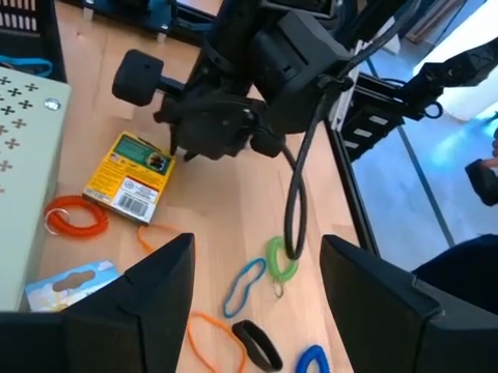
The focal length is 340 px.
1. To move the black basket @ [7, 27] farther from the frame's centre, would a left or right pan of the camera help?
right
2. Would the yellow box @ [125, 185] appear on the right or left if this photo were shown unmirrored?
left
